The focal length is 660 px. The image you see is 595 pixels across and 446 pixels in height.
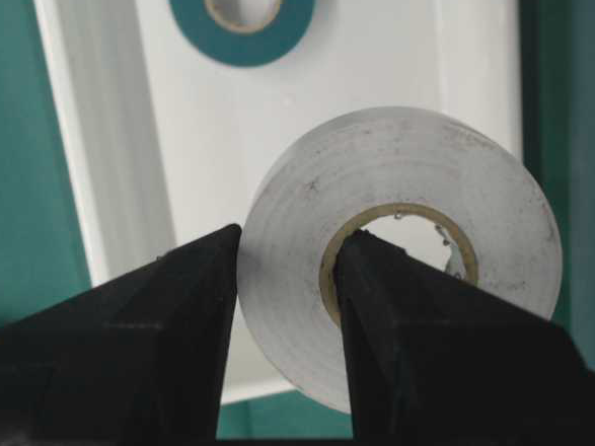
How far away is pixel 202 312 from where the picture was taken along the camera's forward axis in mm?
117

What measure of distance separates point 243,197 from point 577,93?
7.88 inches

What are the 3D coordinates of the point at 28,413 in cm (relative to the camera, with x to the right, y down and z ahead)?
(-3.2, 2.3, 7.8)

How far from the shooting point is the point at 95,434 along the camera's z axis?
3.06 inches

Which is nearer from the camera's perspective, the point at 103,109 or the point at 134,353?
the point at 134,353

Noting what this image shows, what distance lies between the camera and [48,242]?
34.0 cm

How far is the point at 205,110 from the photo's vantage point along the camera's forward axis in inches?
13.53

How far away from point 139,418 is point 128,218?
261mm

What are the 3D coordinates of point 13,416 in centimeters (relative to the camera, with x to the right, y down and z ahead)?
(-3.4, 2.3, 7.8)

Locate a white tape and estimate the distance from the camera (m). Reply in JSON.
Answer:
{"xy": [477, 216], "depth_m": 0.139}

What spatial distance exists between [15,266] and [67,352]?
0.929ft

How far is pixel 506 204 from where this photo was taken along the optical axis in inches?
5.45

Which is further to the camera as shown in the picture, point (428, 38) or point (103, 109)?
point (428, 38)

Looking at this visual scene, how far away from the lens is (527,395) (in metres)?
0.079

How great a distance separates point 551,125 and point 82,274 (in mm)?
276

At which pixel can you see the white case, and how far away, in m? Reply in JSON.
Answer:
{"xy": [154, 174], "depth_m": 0.345}

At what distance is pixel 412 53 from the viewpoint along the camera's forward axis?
1.177ft

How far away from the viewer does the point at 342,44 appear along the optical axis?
1.148ft
